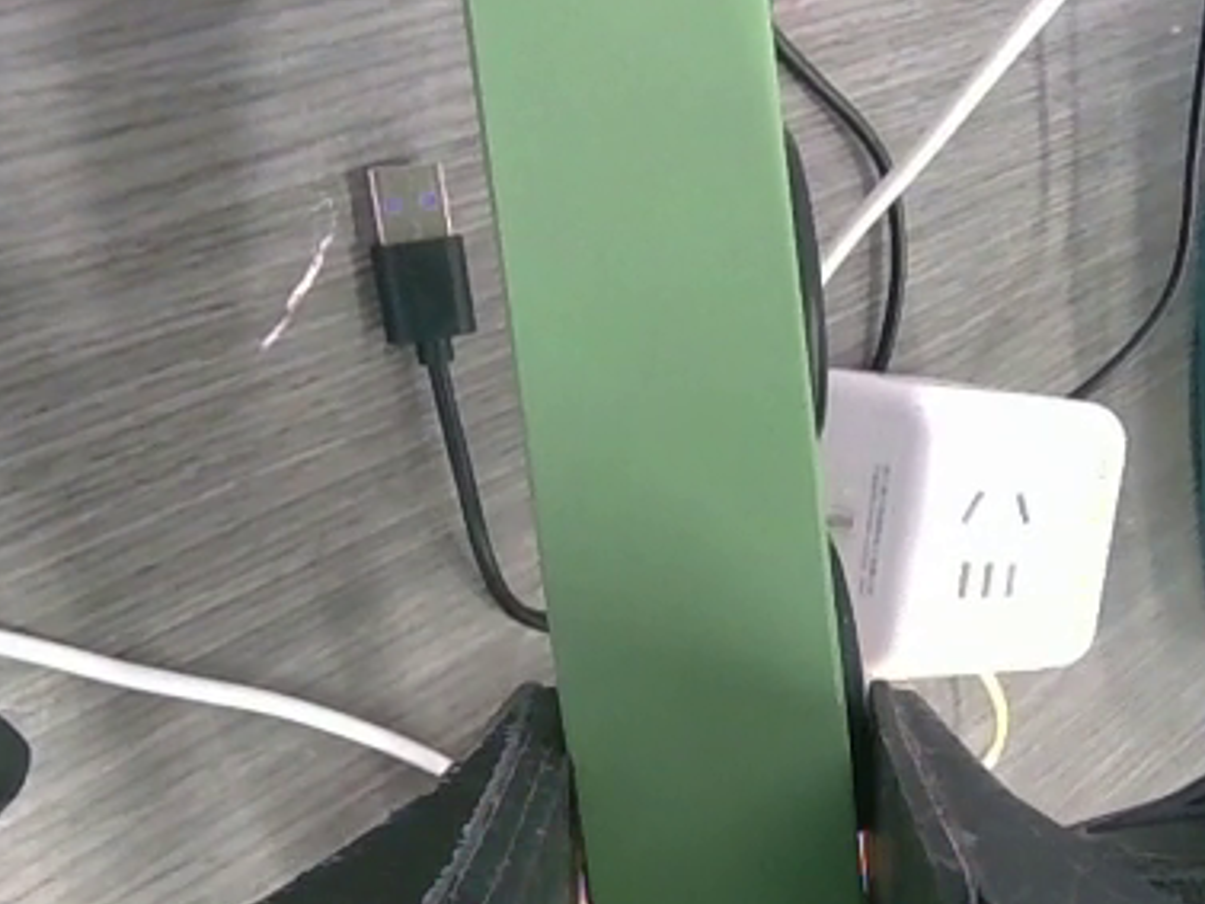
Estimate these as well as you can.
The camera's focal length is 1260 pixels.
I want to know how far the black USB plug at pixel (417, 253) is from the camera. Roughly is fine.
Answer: 8 inches
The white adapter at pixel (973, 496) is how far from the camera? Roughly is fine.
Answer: 9 inches
